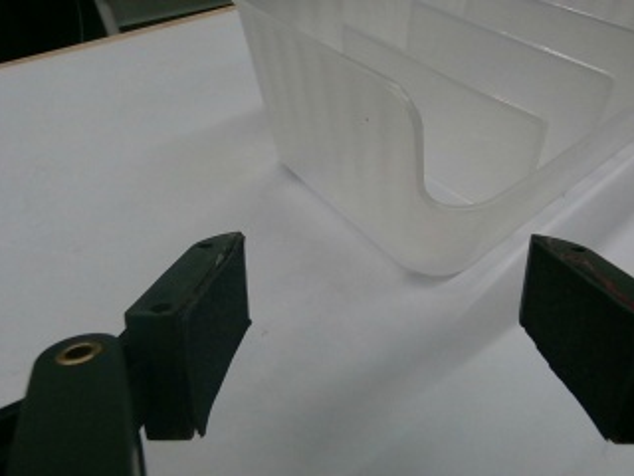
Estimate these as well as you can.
What's the distance to the container located at (480,149) from the camera position? Tell me briefly.
The container located at (480,149) sits about 196 mm away.
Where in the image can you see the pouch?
I can't spot any pouch.
